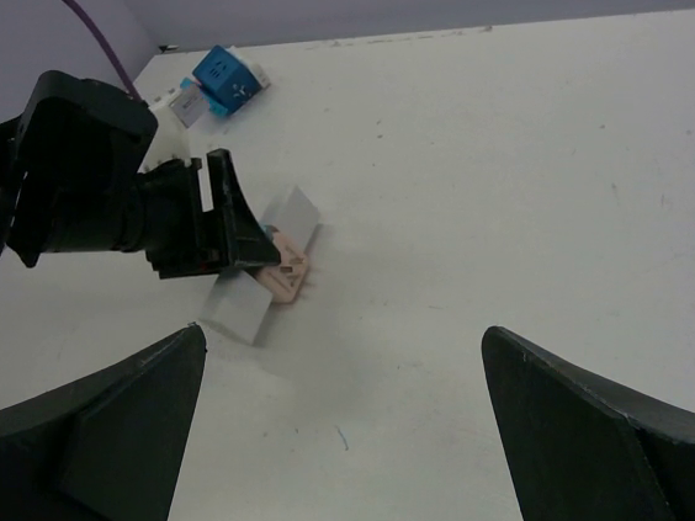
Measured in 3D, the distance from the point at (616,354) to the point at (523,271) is 4.1 inches.
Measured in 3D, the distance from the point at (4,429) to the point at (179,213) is 12.8 inches.
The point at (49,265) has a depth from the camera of 27.5 inches.
